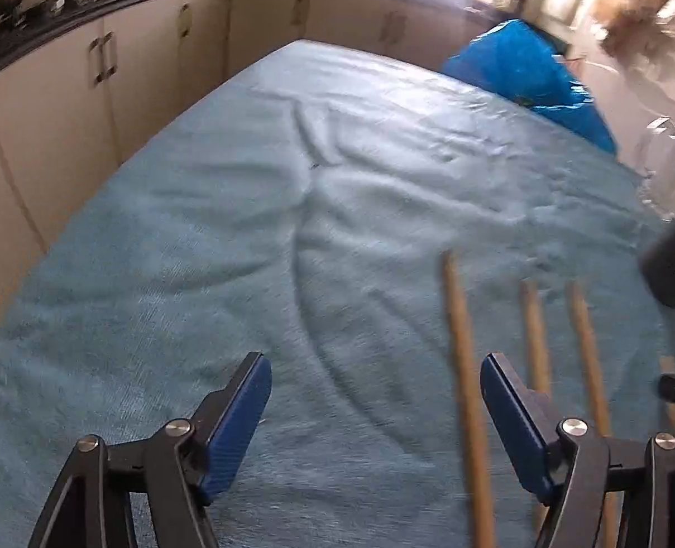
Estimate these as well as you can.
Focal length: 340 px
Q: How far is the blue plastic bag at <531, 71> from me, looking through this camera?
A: Around 59 centimetres.
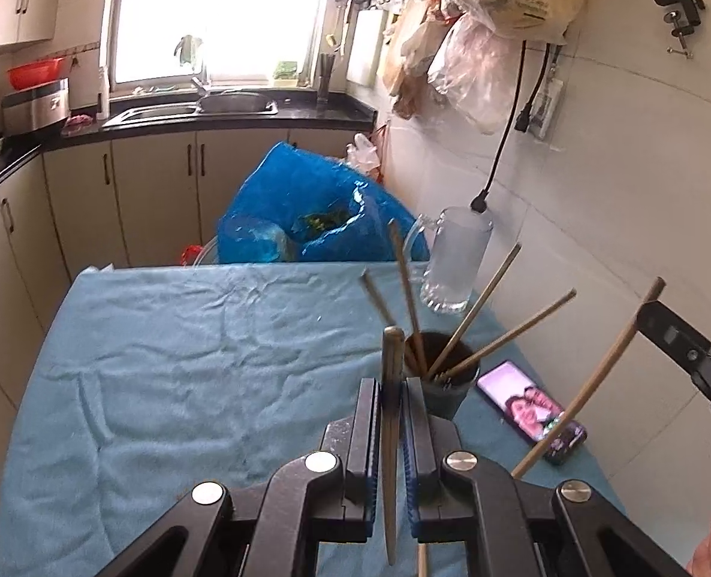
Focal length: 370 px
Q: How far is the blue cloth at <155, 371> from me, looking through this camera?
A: Around 40 centimetres.
